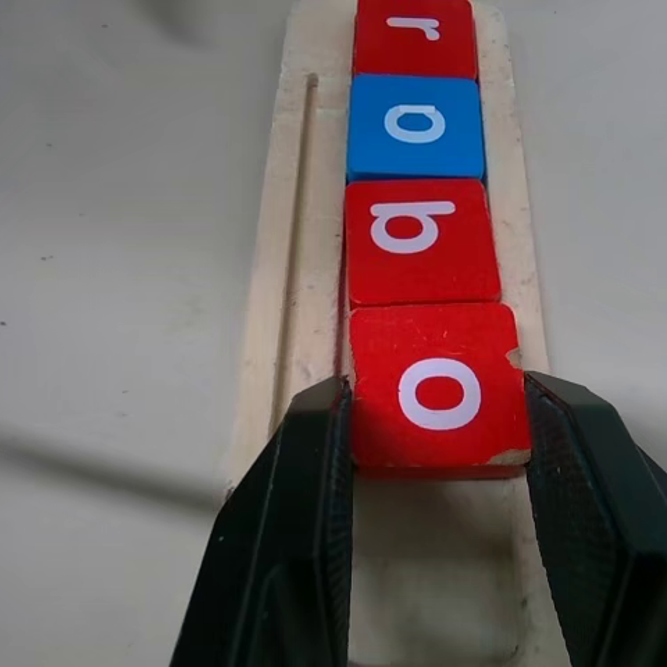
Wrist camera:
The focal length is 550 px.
How broad is the red block at (420, 235)? around 1.2 inches
So how far away from us is the red block at (420, 235) in this picture? around 4.4 inches
